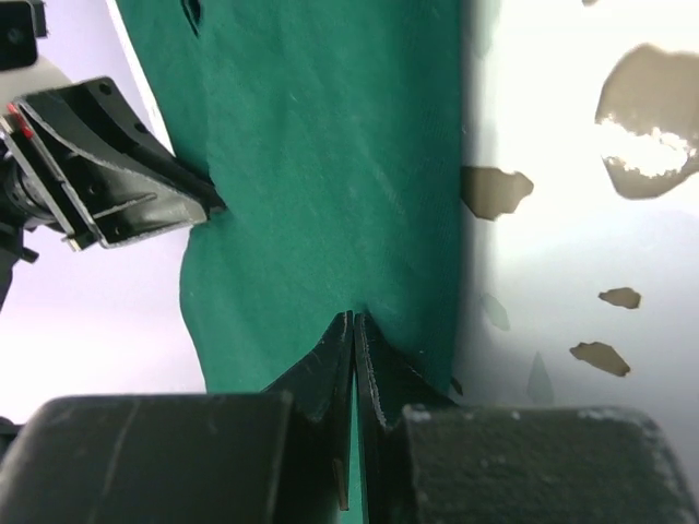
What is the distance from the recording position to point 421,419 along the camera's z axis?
3.3 cm

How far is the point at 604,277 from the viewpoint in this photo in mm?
67

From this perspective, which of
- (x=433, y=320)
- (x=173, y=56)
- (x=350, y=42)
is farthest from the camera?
(x=173, y=56)

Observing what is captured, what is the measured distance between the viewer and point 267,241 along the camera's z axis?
7.81 inches

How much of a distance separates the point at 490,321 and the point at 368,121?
0.051m

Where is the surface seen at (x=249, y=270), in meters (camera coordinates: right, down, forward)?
(-0.060, 0.001, 0.238)

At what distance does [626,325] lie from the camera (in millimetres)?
67

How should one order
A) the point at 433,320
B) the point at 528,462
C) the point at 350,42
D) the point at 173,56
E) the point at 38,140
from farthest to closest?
1. the point at 38,140
2. the point at 173,56
3. the point at 433,320
4. the point at 350,42
5. the point at 528,462

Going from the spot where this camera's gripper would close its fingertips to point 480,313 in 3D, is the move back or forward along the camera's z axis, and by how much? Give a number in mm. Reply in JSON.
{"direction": "back", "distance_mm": 51}

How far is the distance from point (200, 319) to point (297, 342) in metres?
0.146

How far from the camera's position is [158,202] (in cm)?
26.6

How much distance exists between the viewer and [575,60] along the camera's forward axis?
0.190 feet

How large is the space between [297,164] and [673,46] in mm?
115

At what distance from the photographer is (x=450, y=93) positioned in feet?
0.257

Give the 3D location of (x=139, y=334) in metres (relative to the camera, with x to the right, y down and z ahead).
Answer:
(-0.410, 0.123, 0.800)

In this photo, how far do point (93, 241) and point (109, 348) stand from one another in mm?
593

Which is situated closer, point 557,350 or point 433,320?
point 557,350

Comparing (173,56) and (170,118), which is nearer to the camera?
(173,56)

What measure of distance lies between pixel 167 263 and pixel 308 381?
747 millimetres

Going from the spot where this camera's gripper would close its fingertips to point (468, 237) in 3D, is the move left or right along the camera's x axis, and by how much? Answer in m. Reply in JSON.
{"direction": "right", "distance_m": 0.025}

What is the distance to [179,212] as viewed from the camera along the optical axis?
265 mm

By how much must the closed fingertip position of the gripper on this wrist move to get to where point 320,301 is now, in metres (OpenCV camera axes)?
(-0.014, -0.004, 0.028)

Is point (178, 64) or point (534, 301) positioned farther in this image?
point (178, 64)

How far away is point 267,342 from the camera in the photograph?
0.797 ft

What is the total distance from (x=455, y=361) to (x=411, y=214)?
47mm

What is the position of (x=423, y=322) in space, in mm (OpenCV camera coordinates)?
(16, 13, 107)

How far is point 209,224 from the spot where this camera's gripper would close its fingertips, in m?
0.175
